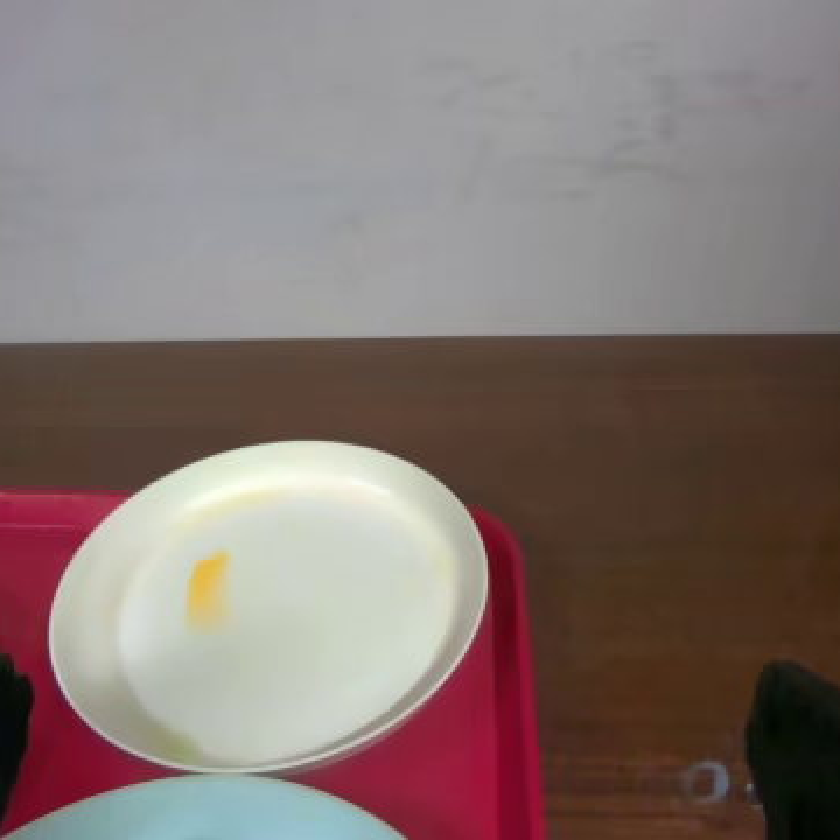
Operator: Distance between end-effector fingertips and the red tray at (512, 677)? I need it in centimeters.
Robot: 21.3 cm.
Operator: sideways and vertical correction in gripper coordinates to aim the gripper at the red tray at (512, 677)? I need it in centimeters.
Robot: Right: 4.9 cm and down: 14.1 cm.
